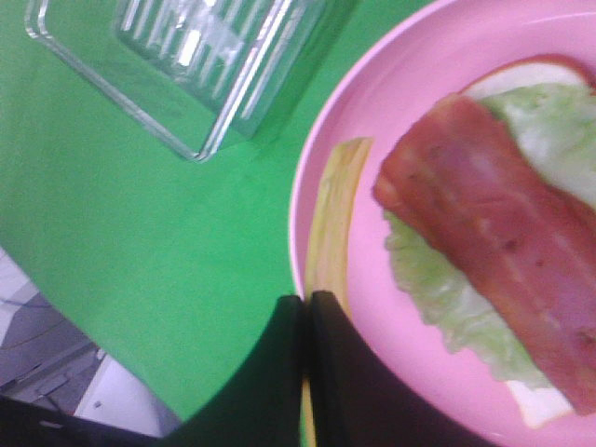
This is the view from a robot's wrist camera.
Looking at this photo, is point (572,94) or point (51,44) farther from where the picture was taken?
point (51,44)

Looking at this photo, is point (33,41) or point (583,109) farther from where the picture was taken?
point (33,41)

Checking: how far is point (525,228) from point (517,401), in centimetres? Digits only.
8.1

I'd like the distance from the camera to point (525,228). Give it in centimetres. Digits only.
17.6

